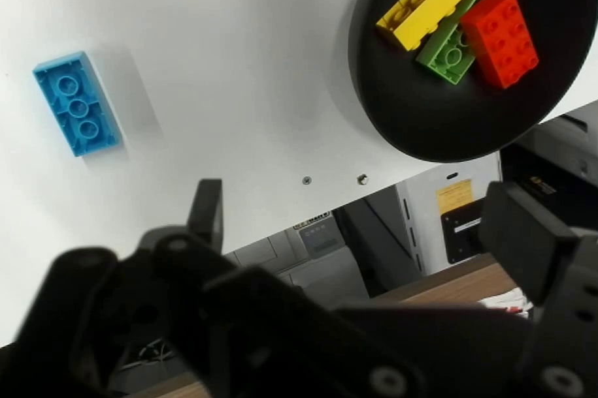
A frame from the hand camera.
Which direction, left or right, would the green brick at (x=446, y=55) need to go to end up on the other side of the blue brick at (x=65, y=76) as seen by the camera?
left

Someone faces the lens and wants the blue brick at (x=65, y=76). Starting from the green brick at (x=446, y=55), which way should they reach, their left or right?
right

